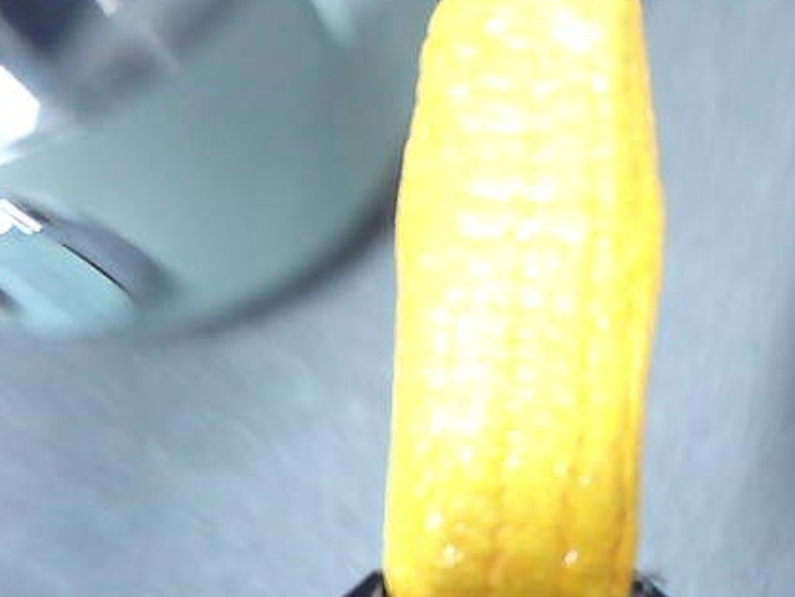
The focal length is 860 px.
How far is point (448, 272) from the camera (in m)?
0.116
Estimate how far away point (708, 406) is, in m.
0.323
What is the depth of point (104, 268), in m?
0.275
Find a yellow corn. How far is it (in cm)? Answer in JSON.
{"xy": [528, 196], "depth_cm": 11.4}
